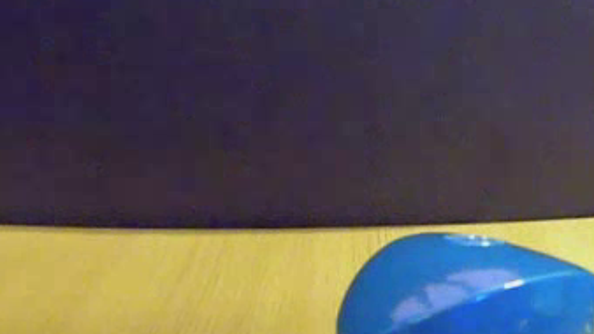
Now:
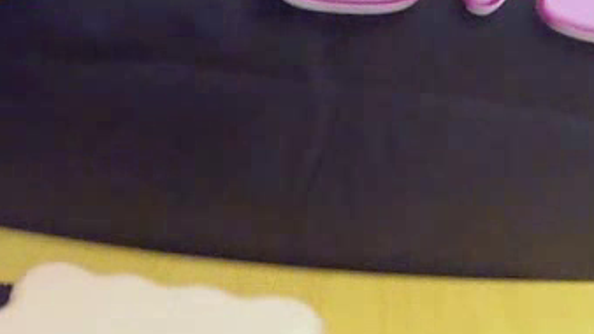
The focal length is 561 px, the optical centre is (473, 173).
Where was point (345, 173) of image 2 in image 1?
[100, 88]
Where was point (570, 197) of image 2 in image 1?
[413, 94]
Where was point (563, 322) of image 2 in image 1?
hidden
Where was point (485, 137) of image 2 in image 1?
[262, 7]
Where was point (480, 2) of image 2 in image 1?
out of view
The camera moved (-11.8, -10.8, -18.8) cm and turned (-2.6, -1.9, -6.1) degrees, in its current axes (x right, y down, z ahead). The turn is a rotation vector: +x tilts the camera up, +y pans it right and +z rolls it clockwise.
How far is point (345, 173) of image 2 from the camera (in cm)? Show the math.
Match in image 1: (100, 88)
Lens distortion: too large to triangulate
Depth ≈ 51.7 cm
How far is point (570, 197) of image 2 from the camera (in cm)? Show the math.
Match in image 1: (413, 94)
Lens distortion: too large to triangulate
Depth ≈ 55.7 cm
